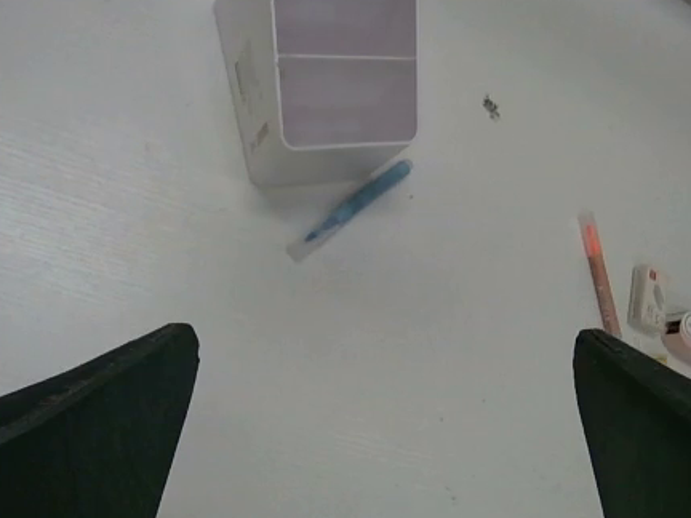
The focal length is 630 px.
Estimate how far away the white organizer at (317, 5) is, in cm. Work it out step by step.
Physical span ≈ 13.1 cm
Edge pixels: (219, 29), (416, 29)
Span in pixels = 416 − 219 = 197 px
Distance from the camera = focal length × physical span / span in pixels = 630 × 13.1 / 197 = 41.9 cm
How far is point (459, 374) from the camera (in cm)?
45.4
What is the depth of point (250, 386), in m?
0.38
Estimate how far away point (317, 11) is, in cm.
41.1
